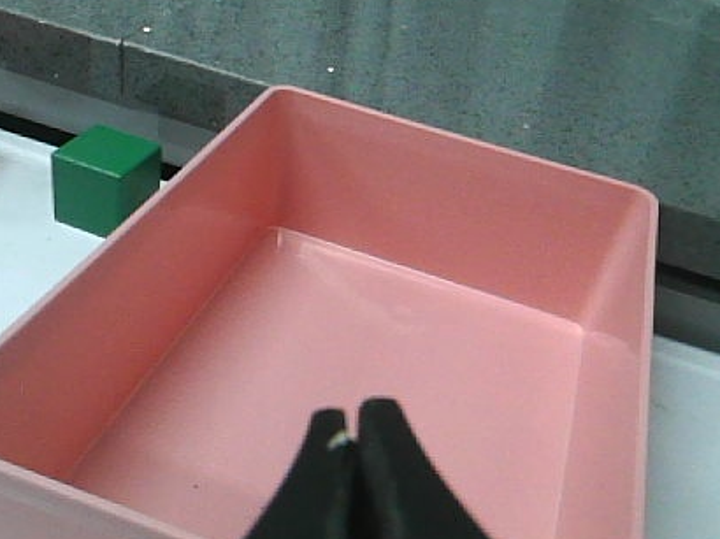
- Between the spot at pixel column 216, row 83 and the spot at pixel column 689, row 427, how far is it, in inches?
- Roughly 13.8 in
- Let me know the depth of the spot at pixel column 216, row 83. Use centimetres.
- Roughly 54.7 cm
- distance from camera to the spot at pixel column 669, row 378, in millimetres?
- Roughly 528 mm
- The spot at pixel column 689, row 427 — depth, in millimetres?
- Roughly 496 mm
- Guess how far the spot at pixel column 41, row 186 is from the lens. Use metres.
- Roughly 0.579 m
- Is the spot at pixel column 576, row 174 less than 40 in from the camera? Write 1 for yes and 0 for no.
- 1
